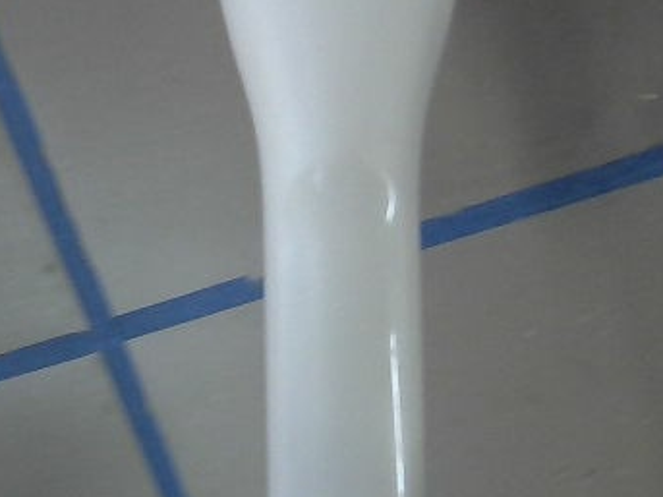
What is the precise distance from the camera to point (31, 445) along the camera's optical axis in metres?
0.326

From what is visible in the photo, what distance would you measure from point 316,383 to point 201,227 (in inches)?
7.05

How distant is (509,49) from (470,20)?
1.5cm

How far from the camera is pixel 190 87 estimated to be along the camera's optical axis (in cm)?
28.3

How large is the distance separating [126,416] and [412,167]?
0.734 ft

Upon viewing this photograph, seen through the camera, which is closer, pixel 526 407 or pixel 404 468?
pixel 404 468

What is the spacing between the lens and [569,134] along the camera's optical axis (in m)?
0.293

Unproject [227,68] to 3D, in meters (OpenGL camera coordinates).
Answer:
(-0.033, 0.056, -0.281)

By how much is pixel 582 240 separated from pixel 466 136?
0.178 ft

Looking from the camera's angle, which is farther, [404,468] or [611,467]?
[611,467]

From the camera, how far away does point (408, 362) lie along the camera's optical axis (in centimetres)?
13.0

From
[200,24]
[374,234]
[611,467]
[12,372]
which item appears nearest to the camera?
[374,234]

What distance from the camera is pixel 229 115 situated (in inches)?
11.27

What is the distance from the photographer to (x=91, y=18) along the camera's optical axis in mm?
274

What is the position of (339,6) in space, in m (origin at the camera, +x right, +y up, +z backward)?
(0.001, 0.033, -0.122)

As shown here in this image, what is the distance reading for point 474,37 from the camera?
11.09 inches

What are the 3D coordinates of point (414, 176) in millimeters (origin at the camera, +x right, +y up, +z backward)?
(12, 10, -132)

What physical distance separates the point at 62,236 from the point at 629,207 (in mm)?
189

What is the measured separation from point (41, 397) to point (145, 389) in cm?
3.9

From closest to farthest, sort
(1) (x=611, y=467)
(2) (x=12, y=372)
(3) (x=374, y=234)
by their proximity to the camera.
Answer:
(3) (x=374, y=234), (2) (x=12, y=372), (1) (x=611, y=467)

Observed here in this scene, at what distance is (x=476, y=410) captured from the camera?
327 millimetres

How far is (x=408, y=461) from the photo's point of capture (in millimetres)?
130

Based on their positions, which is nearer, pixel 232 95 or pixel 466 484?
pixel 232 95
